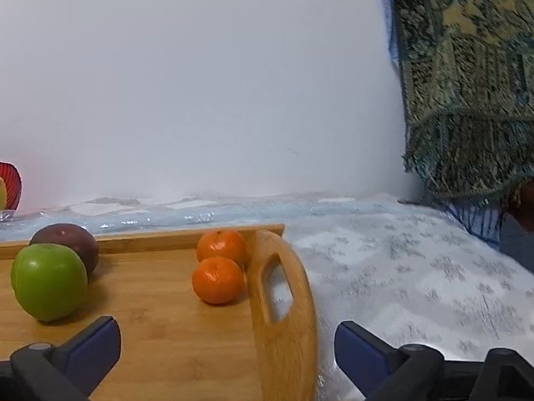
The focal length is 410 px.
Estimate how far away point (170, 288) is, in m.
0.325
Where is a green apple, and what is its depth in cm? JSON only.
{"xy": [47, 275], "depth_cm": 26.1}
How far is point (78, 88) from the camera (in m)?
0.702
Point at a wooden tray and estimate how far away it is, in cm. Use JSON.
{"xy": [195, 366], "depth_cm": 23.0}
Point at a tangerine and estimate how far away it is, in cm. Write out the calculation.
Pixel: (217, 280)
Edges: (192, 285), (243, 275)
Apparent size = √((243 − 192)² + (285 − 275)²) = 52 px
Physical size ≈ 3.8 cm
Distance = focal length × physical size ÷ apparent size = 410 × 3.8 ÷ 52 = 30.0 cm
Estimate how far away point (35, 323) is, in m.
0.279
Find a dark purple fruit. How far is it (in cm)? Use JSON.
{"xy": [77, 235], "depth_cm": 33.4}
